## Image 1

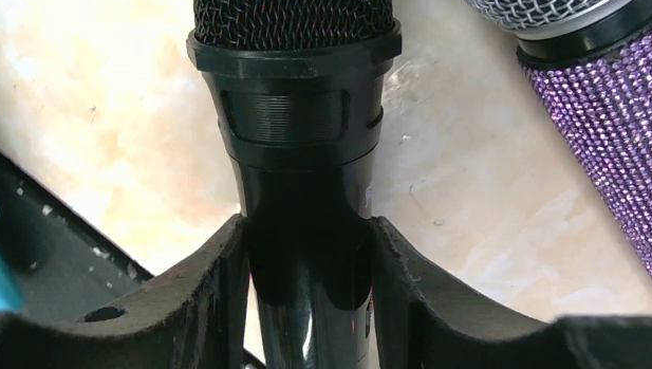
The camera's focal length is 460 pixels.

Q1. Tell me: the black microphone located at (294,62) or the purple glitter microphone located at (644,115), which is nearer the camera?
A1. the black microphone

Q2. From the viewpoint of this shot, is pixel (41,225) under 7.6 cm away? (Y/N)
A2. N

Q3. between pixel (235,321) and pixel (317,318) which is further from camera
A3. pixel (317,318)

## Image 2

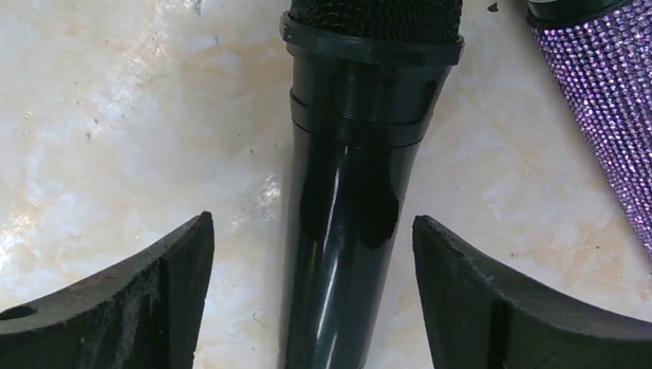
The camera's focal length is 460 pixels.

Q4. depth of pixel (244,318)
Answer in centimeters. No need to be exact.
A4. 20 cm

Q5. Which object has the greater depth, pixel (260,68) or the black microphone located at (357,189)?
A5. pixel (260,68)

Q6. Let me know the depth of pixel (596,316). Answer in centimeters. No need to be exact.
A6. 7 cm

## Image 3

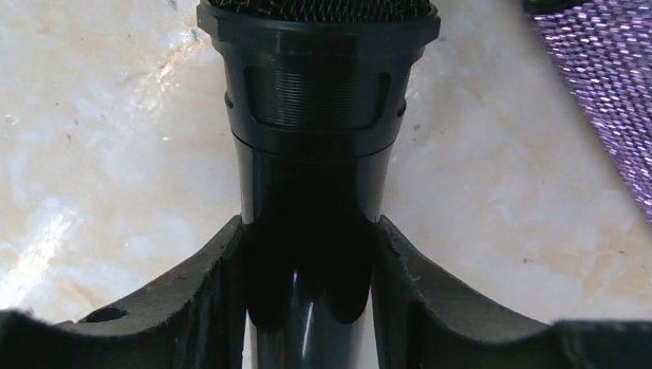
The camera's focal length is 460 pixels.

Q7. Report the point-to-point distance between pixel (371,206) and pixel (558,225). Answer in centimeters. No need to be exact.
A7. 10 cm

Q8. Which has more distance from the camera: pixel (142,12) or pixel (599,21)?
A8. pixel (142,12)

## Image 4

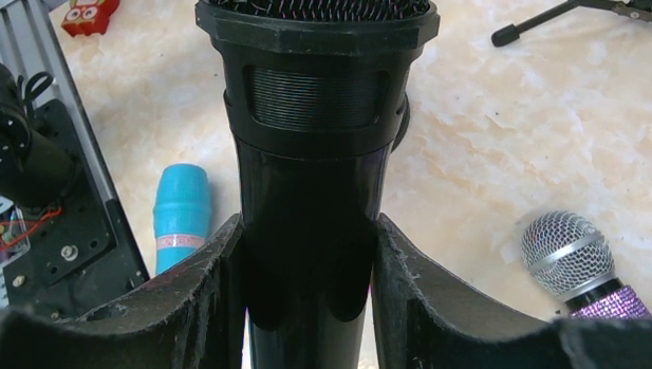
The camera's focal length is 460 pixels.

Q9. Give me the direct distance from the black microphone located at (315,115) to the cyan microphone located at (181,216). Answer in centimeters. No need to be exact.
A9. 29 cm

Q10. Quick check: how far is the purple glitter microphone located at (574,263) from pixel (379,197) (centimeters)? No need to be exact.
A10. 21 cm

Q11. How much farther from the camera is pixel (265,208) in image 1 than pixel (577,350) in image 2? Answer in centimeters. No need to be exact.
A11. 7 cm

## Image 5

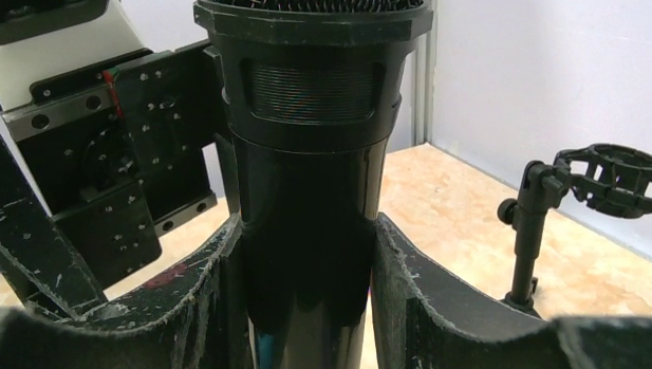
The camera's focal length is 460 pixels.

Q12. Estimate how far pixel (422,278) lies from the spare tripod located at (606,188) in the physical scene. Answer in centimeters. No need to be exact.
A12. 30 cm

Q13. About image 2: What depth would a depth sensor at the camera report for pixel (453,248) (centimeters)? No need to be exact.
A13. 11 cm

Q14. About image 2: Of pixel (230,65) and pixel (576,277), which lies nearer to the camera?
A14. pixel (230,65)

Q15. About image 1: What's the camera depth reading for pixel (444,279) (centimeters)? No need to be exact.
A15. 9 cm

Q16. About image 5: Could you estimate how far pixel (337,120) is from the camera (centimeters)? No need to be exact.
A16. 9 cm

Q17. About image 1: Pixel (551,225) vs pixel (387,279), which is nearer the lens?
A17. pixel (387,279)

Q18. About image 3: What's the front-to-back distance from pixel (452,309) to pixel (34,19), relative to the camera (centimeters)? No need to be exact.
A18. 6 cm

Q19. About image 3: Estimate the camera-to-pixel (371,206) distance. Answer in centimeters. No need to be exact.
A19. 11 cm

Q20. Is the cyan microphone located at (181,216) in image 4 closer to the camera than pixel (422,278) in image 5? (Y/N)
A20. N

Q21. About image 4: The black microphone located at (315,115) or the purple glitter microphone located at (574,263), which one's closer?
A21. the black microphone

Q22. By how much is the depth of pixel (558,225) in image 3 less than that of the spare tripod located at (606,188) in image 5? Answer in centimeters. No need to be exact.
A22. 15 cm

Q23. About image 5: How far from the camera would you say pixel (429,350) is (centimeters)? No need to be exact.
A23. 7 cm

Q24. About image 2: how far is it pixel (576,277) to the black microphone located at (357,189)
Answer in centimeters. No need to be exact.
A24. 14 cm

